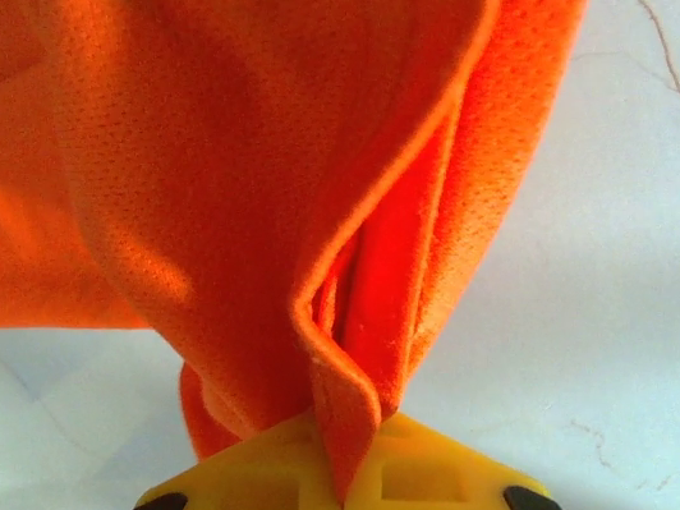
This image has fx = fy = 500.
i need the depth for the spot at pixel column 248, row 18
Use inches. 5 inches
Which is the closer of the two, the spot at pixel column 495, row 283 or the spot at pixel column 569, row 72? the spot at pixel column 569, row 72
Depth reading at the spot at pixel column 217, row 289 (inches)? 5 inches
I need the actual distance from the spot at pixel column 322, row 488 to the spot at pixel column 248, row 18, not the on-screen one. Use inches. 4 inches
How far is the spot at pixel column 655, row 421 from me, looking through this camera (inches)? 6 inches
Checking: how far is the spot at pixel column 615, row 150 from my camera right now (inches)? 5 inches
